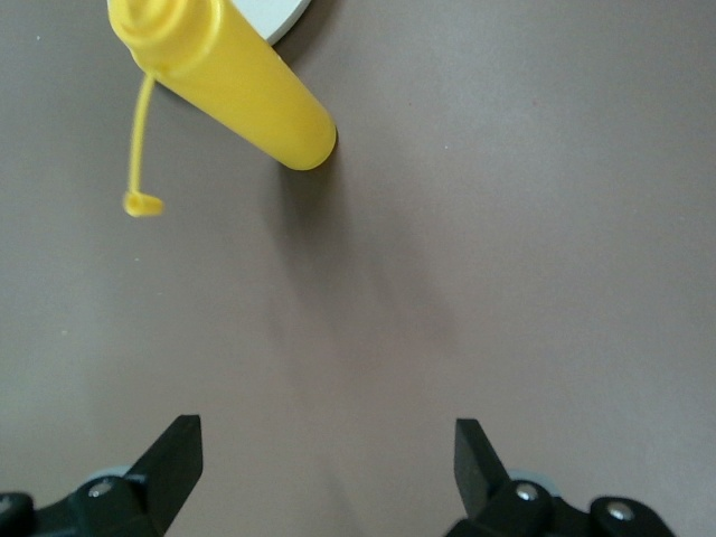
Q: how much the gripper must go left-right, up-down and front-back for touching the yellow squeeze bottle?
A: 5.5 cm left, then 14.7 cm up, then 2.3 cm forward
